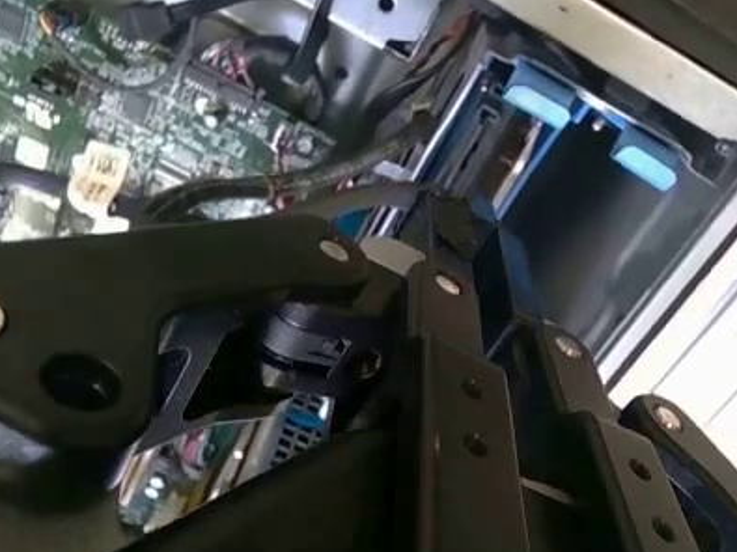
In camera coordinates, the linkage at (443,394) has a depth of 8.7 centimetres.
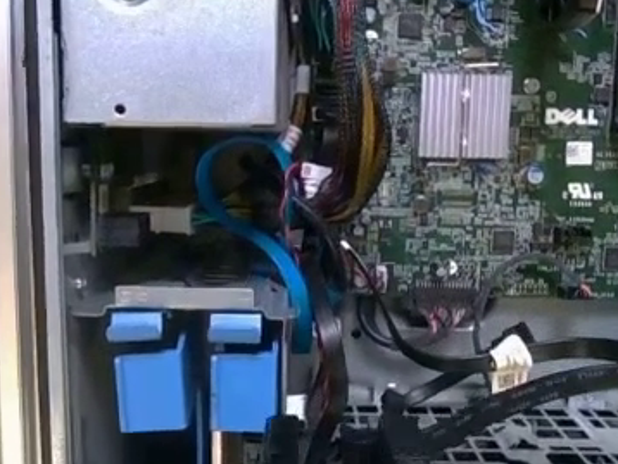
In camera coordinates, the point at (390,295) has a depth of 35.4 centimetres.
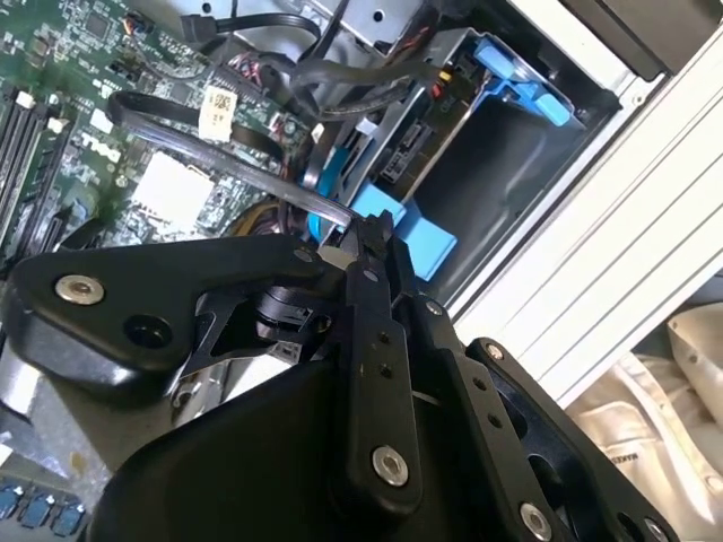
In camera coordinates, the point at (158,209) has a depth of 32.5 centimetres.
